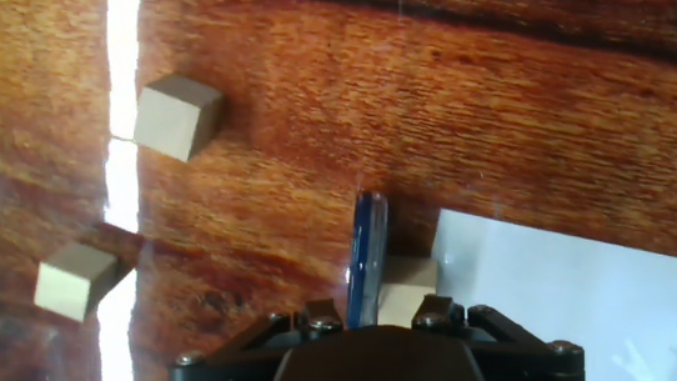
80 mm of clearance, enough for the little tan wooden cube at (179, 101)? yes
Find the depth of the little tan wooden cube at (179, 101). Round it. roughly 27 cm
